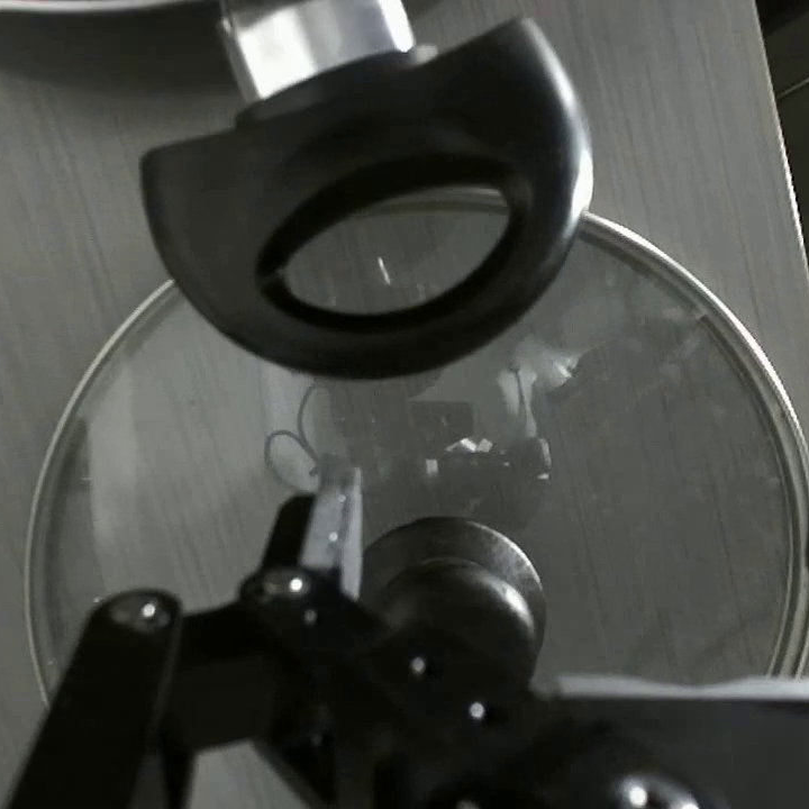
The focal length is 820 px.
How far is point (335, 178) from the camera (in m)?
0.155
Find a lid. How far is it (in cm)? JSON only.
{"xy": [602, 436], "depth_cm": 26.8}
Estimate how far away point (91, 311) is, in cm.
25.5
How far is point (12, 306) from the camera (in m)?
0.253
